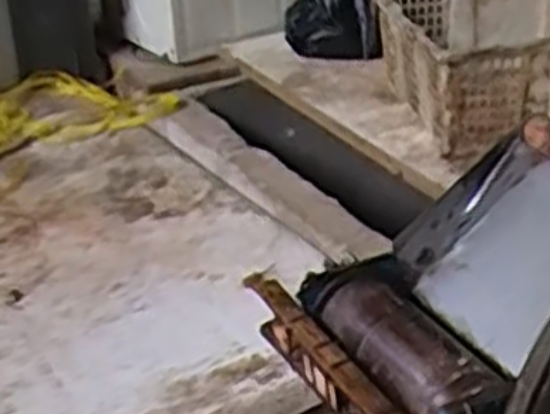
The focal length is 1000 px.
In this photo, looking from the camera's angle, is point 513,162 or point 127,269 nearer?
point 513,162

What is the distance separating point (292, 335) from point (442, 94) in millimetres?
781

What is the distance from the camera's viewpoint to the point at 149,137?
5.361ft

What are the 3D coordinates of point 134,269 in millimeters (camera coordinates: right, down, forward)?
(-172, 77, 1245)

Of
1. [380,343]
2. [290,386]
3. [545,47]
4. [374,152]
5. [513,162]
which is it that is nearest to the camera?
[380,343]

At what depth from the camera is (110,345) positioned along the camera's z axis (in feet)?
3.56

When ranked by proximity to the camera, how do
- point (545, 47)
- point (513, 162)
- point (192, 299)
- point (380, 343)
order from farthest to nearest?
1. point (545, 47)
2. point (192, 299)
3. point (513, 162)
4. point (380, 343)

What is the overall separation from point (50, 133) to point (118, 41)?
0.48 m

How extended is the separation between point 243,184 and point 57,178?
284 millimetres

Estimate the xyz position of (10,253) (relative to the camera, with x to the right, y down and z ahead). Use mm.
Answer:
(-328, 59, 1276)

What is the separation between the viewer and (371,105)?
1653 mm

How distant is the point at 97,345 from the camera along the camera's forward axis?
1.09m

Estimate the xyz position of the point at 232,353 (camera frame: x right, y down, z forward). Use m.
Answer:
(-0.045, 0.154, 1.049)

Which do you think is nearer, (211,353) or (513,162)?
(513,162)

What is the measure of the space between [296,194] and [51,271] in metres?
0.34

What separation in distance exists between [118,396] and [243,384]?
12.4cm

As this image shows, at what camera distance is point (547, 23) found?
1710 millimetres

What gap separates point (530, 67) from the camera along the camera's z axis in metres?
1.37

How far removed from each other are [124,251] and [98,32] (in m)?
0.86

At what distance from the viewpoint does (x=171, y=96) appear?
1740mm

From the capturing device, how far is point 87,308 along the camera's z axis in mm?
1147

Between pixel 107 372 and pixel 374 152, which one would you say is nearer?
pixel 107 372

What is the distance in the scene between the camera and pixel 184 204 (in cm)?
140.2
